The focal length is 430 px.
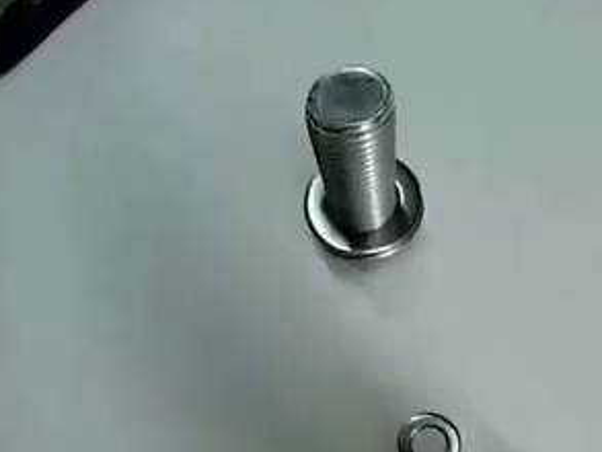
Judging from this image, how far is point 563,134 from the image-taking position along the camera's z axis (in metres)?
0.15

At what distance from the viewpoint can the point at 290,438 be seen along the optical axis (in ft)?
0.41

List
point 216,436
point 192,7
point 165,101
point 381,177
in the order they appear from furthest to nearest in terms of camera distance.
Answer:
point 192,7 > point 165,101 > point 216,436 > point 381,177

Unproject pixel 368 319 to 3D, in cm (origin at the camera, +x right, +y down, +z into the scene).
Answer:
(2.1, 2.9, 13.4)

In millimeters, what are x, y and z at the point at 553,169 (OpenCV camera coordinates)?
(92, -25, 143)

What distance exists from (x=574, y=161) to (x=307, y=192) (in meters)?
0.10

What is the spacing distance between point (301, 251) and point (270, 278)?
14mm

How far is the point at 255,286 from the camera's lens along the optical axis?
0.15 meters

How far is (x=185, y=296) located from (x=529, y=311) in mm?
118

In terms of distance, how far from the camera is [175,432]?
132 mm

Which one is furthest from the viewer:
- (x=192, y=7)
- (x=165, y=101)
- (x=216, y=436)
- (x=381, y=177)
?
(x=192, y=7)

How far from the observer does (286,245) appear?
150 mm

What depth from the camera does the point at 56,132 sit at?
209 millimetres

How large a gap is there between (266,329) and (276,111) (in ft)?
0.29

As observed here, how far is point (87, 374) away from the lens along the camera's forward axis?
148 millimetres

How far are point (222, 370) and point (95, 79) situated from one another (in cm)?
18.3

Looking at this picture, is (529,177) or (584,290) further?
(529,177)

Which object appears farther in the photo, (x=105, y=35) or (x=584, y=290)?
(x=105, y=35)

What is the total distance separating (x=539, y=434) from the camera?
0.11 m

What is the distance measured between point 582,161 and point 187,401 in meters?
0.17

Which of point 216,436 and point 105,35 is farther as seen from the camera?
point 105,35

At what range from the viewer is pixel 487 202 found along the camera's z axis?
0.14 m

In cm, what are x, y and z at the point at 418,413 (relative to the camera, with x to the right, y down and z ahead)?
(3.4, 5.6, 11.9)
